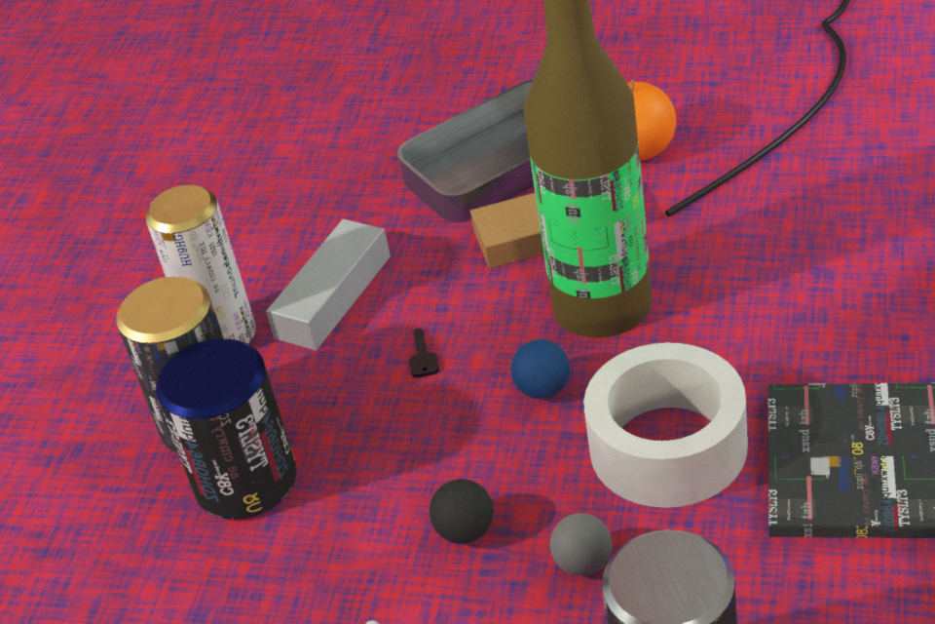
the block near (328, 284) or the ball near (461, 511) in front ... ball
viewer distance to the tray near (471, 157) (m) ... 1.4
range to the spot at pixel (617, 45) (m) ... 1.5
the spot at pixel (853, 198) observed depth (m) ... 1.3
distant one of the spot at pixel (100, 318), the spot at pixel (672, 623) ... spot at pixel (100, 318)
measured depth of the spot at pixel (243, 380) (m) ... 1.1
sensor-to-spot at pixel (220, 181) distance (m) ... 1.5
